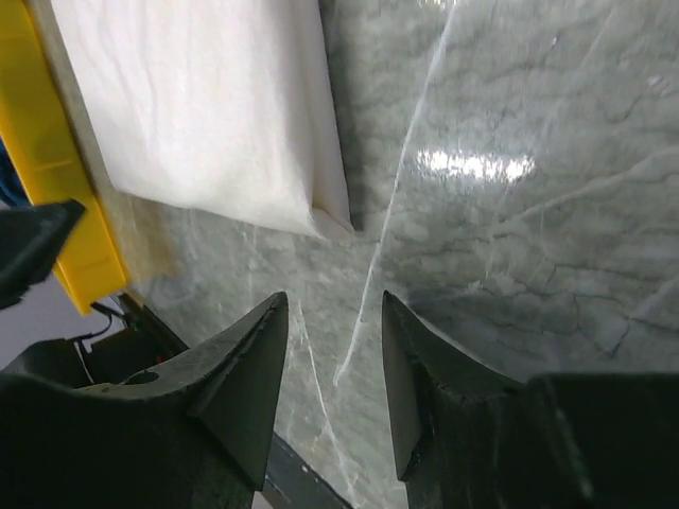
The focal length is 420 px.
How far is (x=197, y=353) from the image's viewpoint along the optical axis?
9.2cm

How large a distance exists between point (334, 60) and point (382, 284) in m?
0.081

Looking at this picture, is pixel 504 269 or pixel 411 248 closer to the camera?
pixel 504 269

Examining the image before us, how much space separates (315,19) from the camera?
0.130 metres

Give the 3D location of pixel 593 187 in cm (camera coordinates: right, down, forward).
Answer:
(5.5, -1.5, 9.3)

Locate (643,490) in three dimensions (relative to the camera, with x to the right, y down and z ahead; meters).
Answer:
(0.021, 0.017, 0.029)

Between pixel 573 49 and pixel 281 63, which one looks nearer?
pixel 573 49

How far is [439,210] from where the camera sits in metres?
0.127

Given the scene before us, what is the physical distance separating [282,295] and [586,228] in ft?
0.315

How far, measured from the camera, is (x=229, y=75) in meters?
0.139

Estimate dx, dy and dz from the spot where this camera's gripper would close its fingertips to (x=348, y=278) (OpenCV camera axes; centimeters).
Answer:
(0.5, -0.8, 2.6)

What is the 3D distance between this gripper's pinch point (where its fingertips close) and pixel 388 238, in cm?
3.1

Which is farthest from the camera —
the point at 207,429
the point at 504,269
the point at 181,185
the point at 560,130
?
the point at 181,185

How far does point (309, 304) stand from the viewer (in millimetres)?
208

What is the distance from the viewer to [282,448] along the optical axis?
1.052ft

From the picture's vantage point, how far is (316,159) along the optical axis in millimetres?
141

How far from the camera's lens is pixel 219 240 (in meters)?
0.262

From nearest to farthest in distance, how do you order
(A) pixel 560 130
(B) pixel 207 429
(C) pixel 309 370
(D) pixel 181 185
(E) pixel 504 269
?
(B) pixel 207 429 → (A) pixel 560 130 → (E) pixel 504 269 → (D) pixel 181 185 → (C) pixel 309 370

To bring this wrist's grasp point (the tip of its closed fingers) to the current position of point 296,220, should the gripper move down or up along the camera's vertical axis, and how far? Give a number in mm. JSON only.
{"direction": "up", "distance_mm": 30}

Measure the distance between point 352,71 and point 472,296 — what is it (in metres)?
0.081

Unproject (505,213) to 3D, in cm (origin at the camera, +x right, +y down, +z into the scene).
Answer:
(4.2, -1.0, 11.2)

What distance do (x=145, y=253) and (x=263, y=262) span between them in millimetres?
244

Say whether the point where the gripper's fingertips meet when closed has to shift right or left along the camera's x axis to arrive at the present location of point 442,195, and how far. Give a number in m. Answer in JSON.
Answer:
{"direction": "right", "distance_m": 0.034}

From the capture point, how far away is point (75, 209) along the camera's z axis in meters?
0.310

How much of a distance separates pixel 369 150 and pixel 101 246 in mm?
478

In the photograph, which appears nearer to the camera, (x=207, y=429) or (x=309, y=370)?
(x=207, y=429)

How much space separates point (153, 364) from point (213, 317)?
22.4 cm
